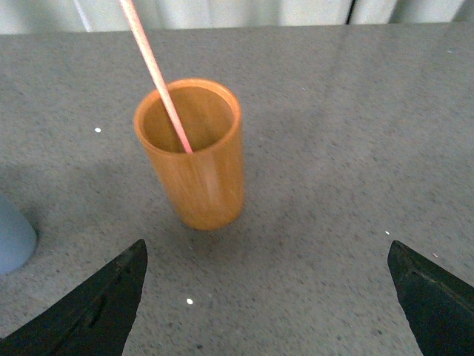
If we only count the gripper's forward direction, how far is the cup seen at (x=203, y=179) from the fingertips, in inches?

Roughly 4.4in.

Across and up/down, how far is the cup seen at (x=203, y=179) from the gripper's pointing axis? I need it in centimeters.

It's 3.3cm to the left and 3.7cm down.

